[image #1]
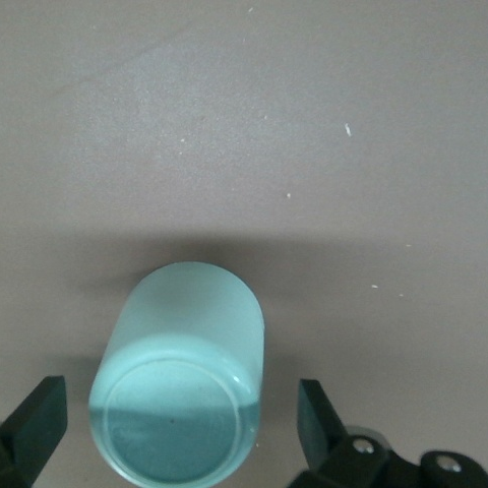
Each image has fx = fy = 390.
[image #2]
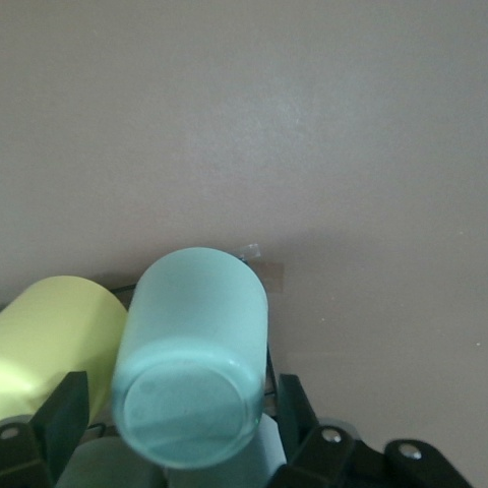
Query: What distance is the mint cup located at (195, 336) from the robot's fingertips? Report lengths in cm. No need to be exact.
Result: Roughly 4 cm.
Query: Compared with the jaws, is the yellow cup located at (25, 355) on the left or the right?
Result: Left!
